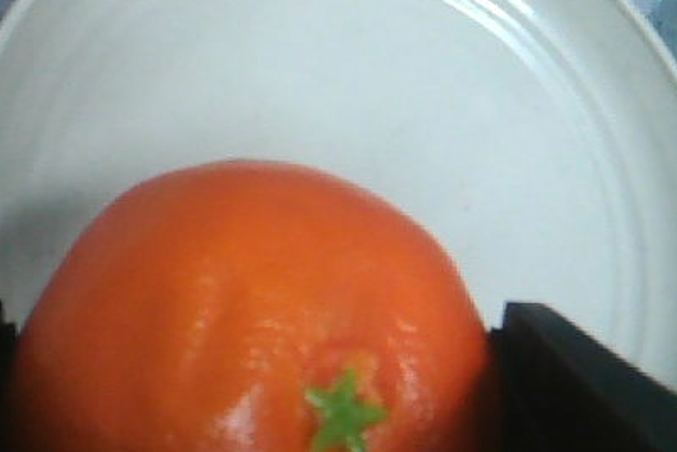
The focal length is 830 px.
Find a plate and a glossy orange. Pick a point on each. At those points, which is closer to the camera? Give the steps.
Plate: at (361, 17), depth ~ 23.6 cm
Glossy orange: at (225, 290), depth ~ 9.2 cm
Compare the depths: 9.2 < 23.6
Closer: glossy orange
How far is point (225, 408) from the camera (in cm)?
8.5
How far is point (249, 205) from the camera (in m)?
0.100
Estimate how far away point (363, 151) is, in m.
0.226
